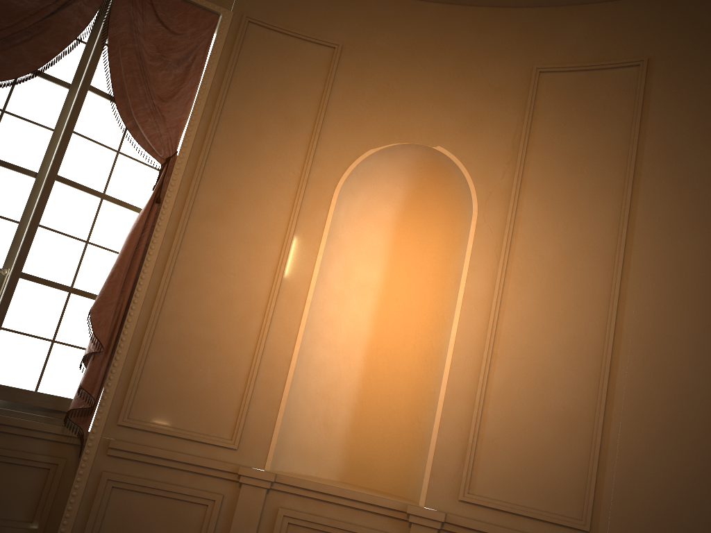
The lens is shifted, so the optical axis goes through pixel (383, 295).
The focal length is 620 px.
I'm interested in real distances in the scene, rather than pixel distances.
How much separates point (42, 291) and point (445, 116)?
2.75m

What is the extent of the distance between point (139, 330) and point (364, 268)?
1.54m

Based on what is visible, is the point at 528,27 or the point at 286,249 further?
the point at 528,27

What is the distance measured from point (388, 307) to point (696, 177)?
81.4 inches

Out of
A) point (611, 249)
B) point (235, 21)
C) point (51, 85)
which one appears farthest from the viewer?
point (235, 21)

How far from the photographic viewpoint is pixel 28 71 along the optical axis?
3604 millimetres

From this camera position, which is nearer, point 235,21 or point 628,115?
point 628,115

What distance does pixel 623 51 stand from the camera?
390cm

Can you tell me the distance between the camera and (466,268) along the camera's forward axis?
12.6ft

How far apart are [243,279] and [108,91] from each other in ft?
4.85

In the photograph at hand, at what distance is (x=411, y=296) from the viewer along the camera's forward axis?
431 cm

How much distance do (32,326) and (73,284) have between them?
34 cm

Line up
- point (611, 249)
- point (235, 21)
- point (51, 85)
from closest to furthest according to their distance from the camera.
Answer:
point (611, 249), point (51, 85), point (235, 21)

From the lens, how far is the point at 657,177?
354 centimetres

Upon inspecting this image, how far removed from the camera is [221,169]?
3.99 metres

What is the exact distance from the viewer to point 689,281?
3270 millimetres

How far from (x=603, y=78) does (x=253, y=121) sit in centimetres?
228

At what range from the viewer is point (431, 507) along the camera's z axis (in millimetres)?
3483

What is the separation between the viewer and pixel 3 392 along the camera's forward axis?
3457mm

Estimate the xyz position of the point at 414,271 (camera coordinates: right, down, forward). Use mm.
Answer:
(219, -164, 4358)

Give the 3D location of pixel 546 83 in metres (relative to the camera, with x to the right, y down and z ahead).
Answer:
(1.07, -1.39, 4.05)

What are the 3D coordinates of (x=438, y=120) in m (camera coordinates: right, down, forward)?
(0.37, -1.18, 4.16)

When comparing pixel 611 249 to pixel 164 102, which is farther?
pixel 164 102
